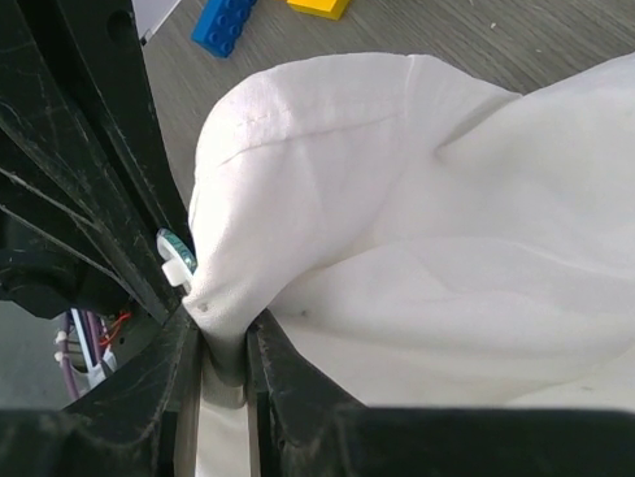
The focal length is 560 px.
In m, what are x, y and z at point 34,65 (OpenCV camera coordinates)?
(-0.064, -0.039, 0.120)

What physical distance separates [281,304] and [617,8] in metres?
0.29

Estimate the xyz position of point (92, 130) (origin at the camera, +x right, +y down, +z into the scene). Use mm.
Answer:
(-59, -28, 141)

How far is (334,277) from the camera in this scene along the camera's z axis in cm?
17.6

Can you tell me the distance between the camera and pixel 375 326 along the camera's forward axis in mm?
183

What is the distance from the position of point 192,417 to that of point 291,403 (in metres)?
0.03

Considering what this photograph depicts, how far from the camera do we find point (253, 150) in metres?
0.12

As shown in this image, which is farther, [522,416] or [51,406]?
[51,406]

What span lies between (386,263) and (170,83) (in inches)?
16.57

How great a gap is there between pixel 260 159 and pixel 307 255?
0.099ft

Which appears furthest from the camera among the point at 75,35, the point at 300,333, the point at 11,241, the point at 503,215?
the point at 11,241

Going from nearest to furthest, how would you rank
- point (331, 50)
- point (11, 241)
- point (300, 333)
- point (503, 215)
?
point (300, 333), point (503, 215), point (11, 241), point (331, 50)

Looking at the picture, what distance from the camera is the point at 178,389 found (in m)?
0.09

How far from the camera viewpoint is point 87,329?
0.50m

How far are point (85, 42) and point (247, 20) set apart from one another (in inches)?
16.07

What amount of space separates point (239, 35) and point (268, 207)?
0.42 meters

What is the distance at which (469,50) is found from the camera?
1.241 ft

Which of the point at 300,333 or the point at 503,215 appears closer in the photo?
the point at 300,333

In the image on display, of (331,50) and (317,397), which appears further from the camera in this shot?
(331,50)

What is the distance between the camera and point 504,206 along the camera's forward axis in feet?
0.85

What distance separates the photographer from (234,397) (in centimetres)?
13.5

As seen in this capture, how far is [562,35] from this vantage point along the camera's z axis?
0.35 meters

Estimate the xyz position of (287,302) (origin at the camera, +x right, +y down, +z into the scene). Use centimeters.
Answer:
(-0.9, 1.9, 16.4)
